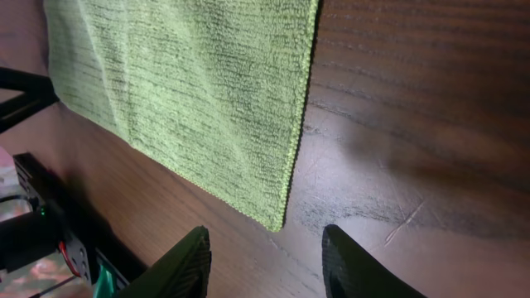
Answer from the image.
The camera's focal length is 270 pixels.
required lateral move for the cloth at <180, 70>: Left
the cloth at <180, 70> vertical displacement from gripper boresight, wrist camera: Up: 4.4 cm
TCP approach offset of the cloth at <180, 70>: 10.6 cm
